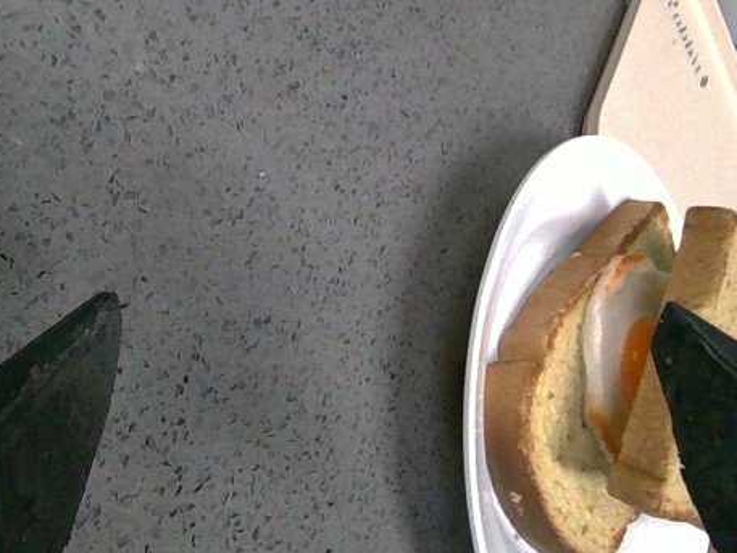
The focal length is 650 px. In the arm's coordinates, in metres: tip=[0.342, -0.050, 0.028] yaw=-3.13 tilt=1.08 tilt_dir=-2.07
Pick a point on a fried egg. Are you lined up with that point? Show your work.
Fried egg: at (613, 347)
Spot straight below the gripper: (133, 371)
Offset right in the image ≈ 0.186 m
Offset up in the image ≈ 0.022 m
Image right, in the arm's axes = (cos(yaw), sin(yaw)) = (cos(-3.13), sin(-3.13)) = (-1.000, -0.012)
Image up, in the arm's axes = (-sin(yaw), cos(yaw)) = (0.012, -1.000)
Move = offset right · image right + offset up · image up = 0.186 · (-1.000, -0.012) + 0.022 · (0.012, -1.000) = (-0.186, -0.024) m
Goal = tip + move = (0.342, -0.050) + (-0.186, -0.024) = (0.156, -0.074) m
Distance to move = √((-0.186)² + (-0.024)²) = 0.188 m
Lined up (within 0.02 m)? 0.188 ≥ 0.02, so no
